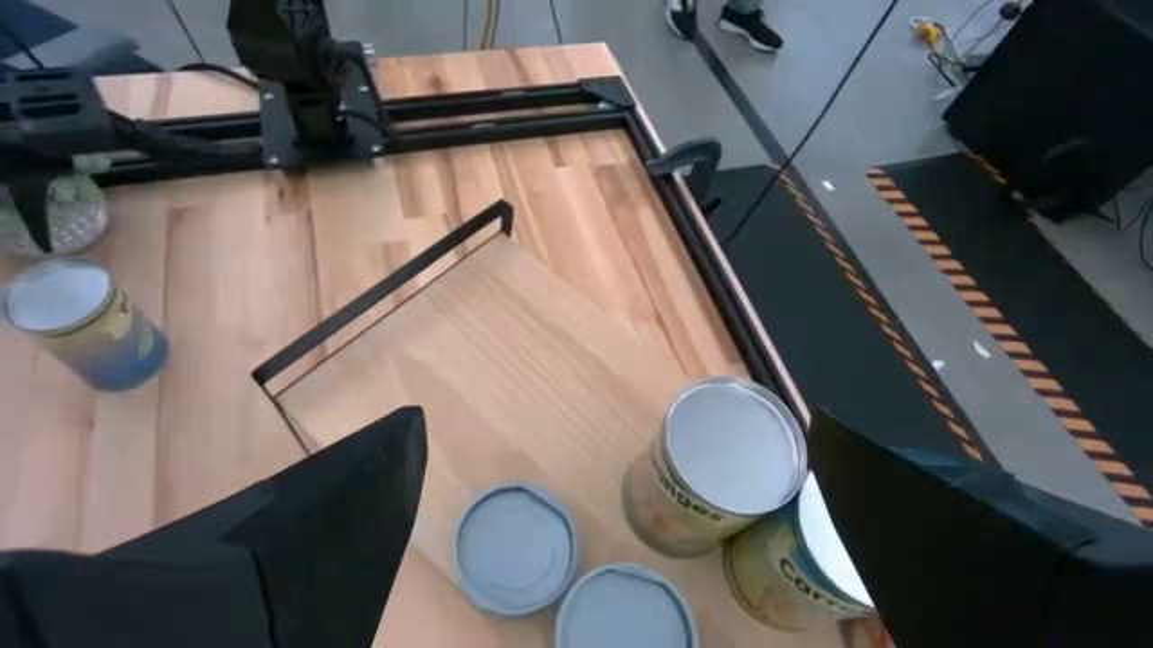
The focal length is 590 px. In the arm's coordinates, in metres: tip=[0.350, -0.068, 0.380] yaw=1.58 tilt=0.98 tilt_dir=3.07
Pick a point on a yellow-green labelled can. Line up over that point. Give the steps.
Yellow-green labelled can: at (717, 468)
Spot straight below the gripper: (540, 625)
Offset right in the image: about 0.072 m
Offset up in the image: about 0.052 m
Image right, in the arm's axes = (cos(yaw), sin(yaw)) = (cos(1.58), sin(1.58)) = (-0.009, 1.000)
Image up, in the arm's axes = (-sin(yaw), cos(yaw)) = (-1.000, -0.009)
Move = offset right * image right + offset up * image up = 0.072 * (-0.009, 1.000) + 0.052 * (-1.000, -0.009) = (-0.053, 0.072) m
Goal = tip + move = (0.350, -0.068) + (-0.053, 0.072) = (0.297, 0.004) m
Length of the move = sqrt((-0.053)^2 + 0.072^2) = 0.089 m
Lined up before the move (within 0.02 m)? 0.089 >= 0.02, so no
